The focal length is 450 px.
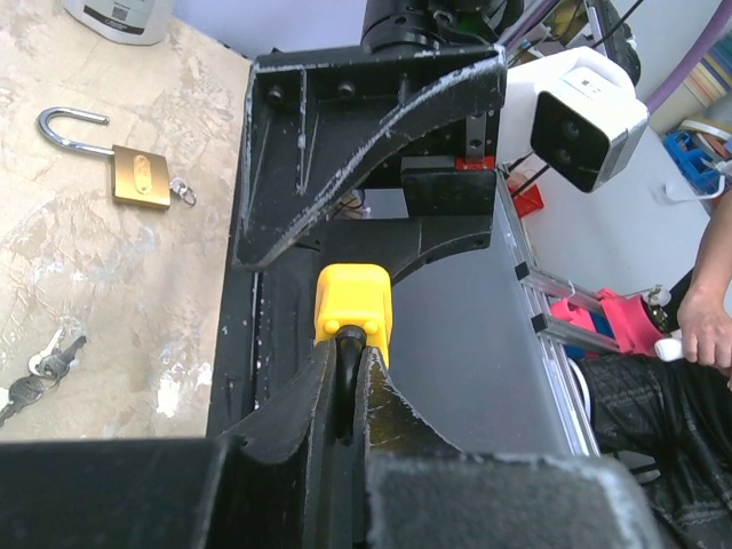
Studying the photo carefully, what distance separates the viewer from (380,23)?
23.0 cm

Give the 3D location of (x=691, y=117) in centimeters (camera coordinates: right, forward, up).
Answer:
(163.5, 226.5, 82.7)

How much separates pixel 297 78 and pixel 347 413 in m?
0.129

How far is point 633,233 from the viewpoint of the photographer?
90.40 inches

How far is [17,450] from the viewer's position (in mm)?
33

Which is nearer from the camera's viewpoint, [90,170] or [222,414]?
[222,414]

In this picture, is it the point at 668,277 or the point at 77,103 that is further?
the point at 668,277

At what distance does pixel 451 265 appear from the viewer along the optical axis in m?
0.721

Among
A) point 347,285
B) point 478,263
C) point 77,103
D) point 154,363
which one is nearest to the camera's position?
point 347,285

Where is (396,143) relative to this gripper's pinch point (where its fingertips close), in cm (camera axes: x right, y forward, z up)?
(1.7, 2.4, 7.6)

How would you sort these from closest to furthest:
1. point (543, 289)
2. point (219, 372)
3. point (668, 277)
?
point (219, 372)
point (543, 289)
point (668, 277)

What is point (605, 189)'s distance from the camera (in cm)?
251.7

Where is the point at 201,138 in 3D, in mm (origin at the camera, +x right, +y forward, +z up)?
(-208, 537, 169)

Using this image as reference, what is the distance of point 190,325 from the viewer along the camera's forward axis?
409 mm

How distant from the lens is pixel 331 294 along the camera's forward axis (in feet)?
0.509

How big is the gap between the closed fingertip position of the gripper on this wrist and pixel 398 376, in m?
0.390

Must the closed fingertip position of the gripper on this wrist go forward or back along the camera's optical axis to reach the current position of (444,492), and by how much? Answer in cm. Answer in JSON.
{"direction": "back", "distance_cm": 11.7}

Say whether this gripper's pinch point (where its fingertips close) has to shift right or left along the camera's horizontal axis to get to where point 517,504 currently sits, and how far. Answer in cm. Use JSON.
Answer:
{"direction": "right", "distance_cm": 1.8}

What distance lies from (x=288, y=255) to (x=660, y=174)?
2414 millimetres

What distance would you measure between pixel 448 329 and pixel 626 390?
432mm

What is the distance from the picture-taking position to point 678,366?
0.842m

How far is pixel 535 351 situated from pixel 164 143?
0.631 m

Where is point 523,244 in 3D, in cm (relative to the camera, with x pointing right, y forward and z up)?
(31.4, 93.3, 7.1)

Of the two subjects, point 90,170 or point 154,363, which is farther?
point 90,170

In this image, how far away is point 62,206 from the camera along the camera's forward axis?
391mm

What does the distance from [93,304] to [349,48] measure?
315 millimetres

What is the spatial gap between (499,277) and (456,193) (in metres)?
0.587
